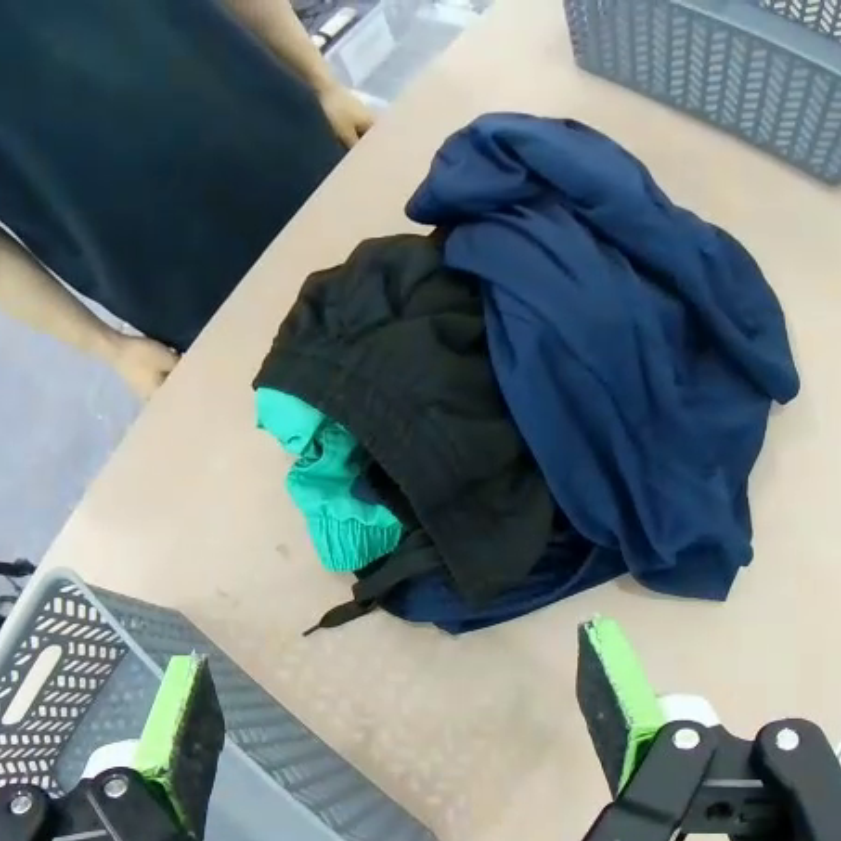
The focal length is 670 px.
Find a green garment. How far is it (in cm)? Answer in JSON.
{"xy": [355, 533], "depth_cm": 39.8}
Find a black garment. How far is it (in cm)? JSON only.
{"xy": [379, 344], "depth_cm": 35.9}
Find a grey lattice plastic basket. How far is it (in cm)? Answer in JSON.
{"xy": [795, 75], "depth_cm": 38.2}
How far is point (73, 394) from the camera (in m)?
1.710
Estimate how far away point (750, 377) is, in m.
0.394
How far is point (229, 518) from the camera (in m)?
0.504
